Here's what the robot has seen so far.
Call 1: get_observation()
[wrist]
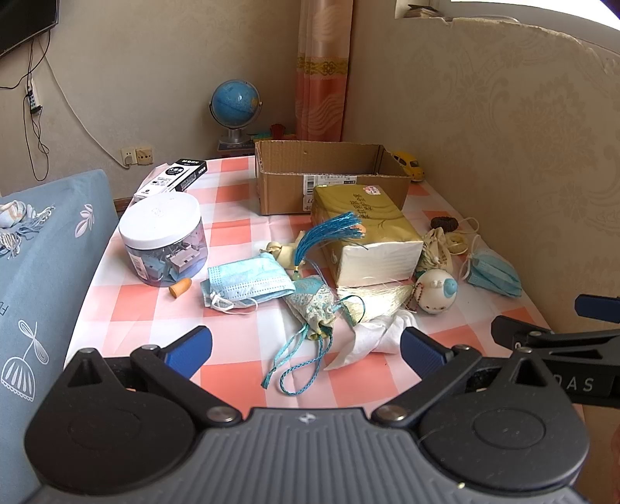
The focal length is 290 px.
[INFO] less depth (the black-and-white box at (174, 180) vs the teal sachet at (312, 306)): The teal sachet.
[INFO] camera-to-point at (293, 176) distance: 38 cm.
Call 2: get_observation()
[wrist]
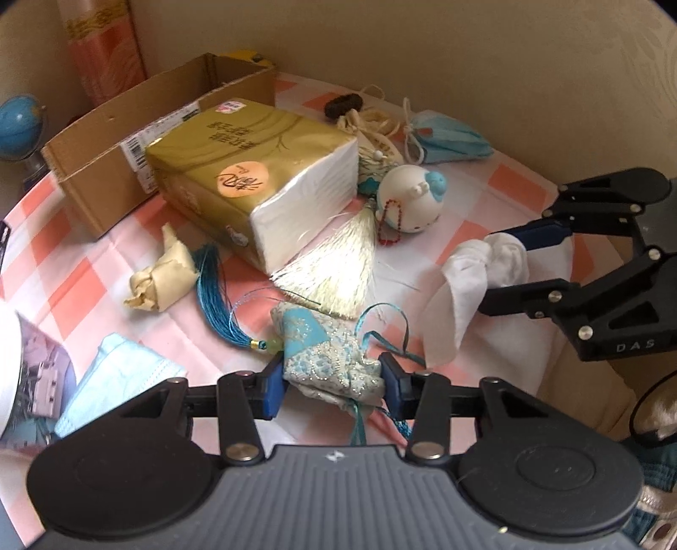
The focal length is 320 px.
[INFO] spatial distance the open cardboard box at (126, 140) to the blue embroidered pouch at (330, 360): 23 cm.
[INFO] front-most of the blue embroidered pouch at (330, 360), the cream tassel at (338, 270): The blue embroidered pouch.
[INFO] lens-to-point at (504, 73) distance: 24 cm.
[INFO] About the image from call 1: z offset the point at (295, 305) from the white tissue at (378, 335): 5 cm.
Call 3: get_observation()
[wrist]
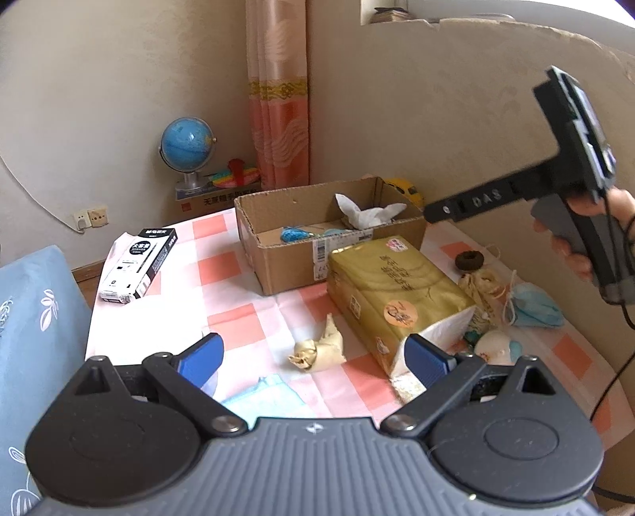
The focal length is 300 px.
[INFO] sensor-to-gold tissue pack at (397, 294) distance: 26 cm.
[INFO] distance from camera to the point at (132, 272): 36 cm.
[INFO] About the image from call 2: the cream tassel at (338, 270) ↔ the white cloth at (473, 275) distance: 9 cm.
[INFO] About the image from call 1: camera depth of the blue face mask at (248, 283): 28 cm.
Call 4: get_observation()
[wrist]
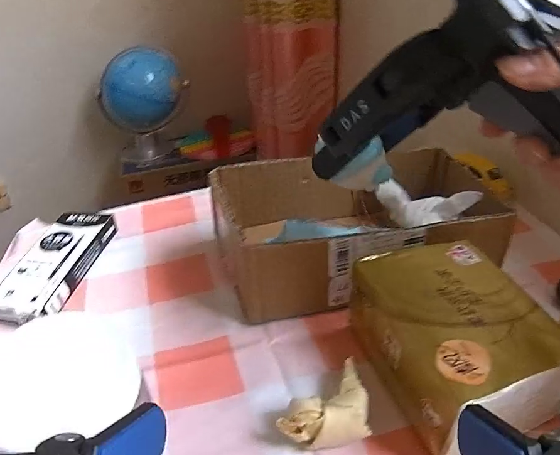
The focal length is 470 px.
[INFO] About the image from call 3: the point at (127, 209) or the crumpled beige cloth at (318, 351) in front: The crumpled beige cloth at (318, 351).
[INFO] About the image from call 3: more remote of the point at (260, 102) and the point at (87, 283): The point at (87, 283).
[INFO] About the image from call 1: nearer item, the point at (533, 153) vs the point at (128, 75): The point at (533, 153).
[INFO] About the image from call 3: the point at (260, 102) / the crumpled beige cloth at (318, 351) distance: 86 cm.
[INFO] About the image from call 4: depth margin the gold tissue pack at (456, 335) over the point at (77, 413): 4 cm.
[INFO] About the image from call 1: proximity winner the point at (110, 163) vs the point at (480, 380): The point at (480, 380).
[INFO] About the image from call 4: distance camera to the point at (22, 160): 121 cm.
